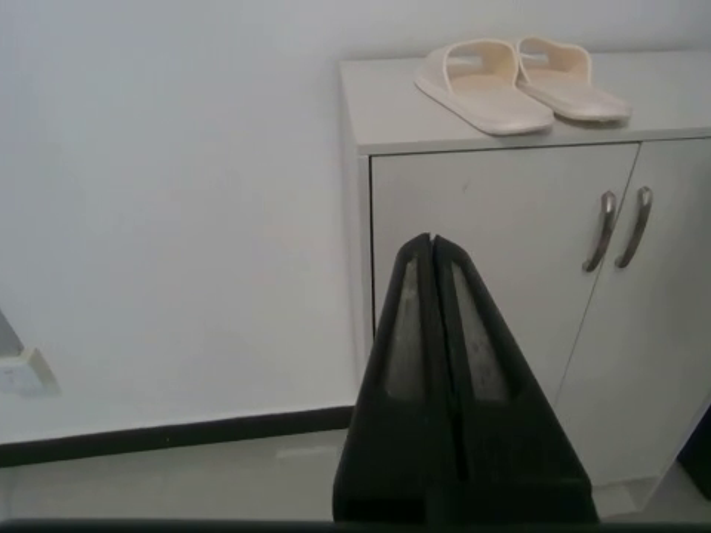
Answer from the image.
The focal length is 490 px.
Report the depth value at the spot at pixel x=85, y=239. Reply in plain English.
It's roughly 565 mm from the lens.
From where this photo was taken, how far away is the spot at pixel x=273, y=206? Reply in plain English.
Looks like 563 mm.
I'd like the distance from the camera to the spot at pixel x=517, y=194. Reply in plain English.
The spot at pixel x=517, y=194 sits about 329 mm away.
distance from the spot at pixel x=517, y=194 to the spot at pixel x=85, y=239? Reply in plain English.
It comes to 477 mm.
